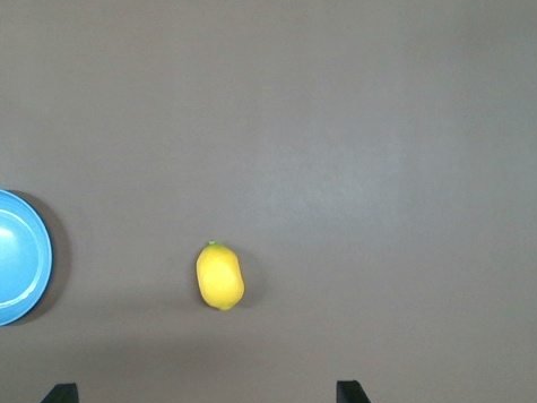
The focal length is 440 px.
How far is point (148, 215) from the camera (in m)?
0.623
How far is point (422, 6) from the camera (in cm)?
60.6
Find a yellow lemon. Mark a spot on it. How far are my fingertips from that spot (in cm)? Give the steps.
Where the fingertips would meet: pixel (209, 387), depth ≈ 16.4 cm
Yellow lemon: pixel (221, 283), depth ≈ 55.4 cm
Forward = object depth − fingertip depth = 55.4 − 16.4 = 39.0 cm
Right of the fingertips ≈ -1.1 cm
Down from the fingertips ≈ 1.0 cm
Straight-line distance = √(forward² + right² + down²) = √(39.0² + (-1.1)² + 1.0²) = 39.0 cm
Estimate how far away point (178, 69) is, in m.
0.623
